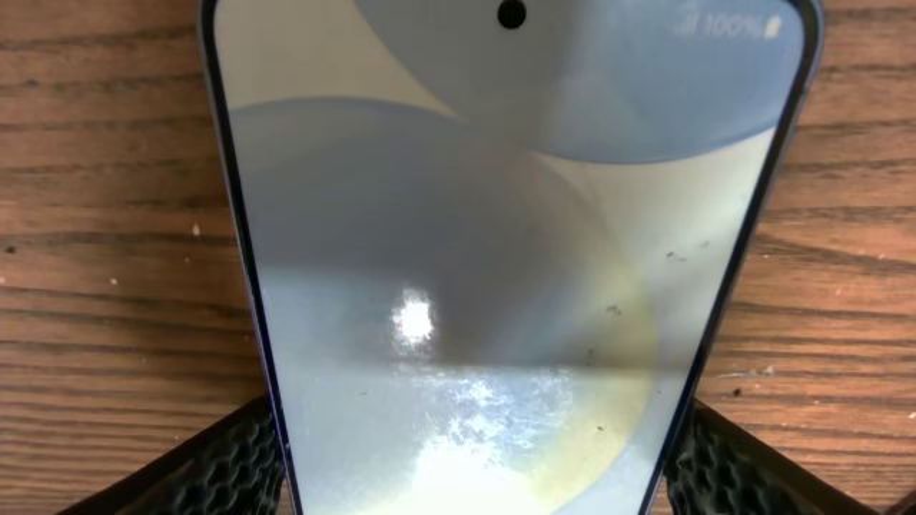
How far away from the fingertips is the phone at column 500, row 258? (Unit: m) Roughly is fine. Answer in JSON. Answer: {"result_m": 0.04}
